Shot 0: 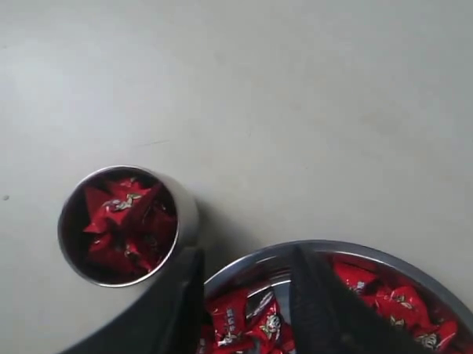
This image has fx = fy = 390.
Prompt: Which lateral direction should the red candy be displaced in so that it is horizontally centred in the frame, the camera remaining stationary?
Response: left

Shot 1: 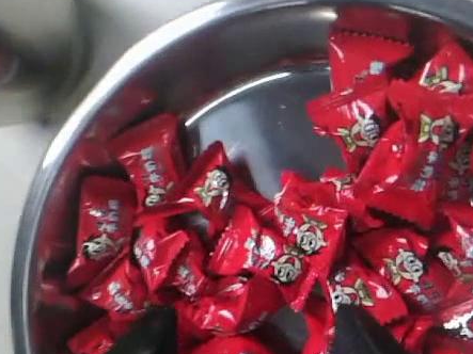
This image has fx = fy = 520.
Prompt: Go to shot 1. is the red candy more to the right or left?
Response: left

